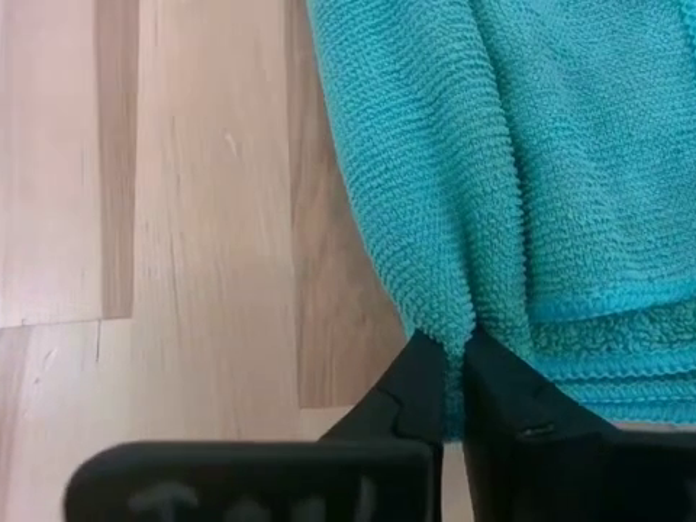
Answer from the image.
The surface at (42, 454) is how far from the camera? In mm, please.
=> 123
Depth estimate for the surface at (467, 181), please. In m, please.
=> 0.108
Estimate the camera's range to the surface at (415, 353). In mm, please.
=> 88
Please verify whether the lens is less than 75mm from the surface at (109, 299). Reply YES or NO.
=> NO.
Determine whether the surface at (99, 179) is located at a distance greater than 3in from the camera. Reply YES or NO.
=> YES.
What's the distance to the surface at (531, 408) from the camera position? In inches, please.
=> 2.5
